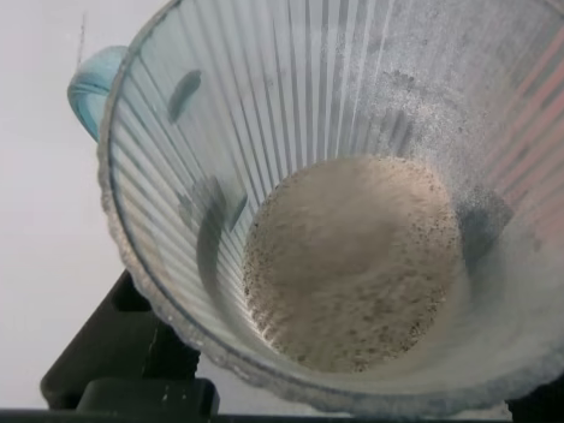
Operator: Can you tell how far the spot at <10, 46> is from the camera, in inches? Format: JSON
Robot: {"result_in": 12.6}
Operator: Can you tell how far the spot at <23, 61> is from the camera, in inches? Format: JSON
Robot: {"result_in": 12.6}
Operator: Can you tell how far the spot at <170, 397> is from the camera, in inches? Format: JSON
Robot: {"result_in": 2.5}
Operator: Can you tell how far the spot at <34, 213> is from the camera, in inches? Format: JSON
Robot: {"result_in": 12.7}
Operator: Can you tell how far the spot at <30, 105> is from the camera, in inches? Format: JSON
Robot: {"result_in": 12.6}
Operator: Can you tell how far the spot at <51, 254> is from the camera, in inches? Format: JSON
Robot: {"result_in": 12.6}
